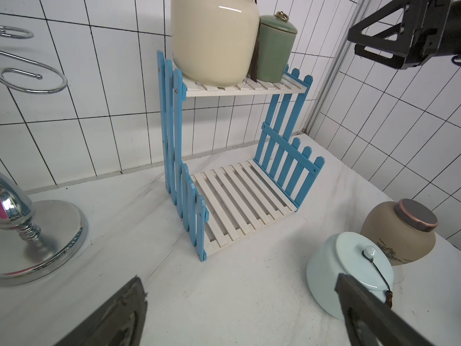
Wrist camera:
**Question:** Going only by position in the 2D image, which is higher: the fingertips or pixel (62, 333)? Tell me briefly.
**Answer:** In the 2D image, the fingertips appear higher than pixel (62, 333).

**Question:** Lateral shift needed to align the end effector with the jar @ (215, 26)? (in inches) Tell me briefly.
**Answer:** Roughly 1.0 inches left for the jar @ (215, 26).

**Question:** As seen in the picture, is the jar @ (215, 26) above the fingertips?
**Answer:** Yes.

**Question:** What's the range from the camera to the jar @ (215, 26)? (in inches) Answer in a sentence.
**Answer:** I'd estimate 9.5 inches.

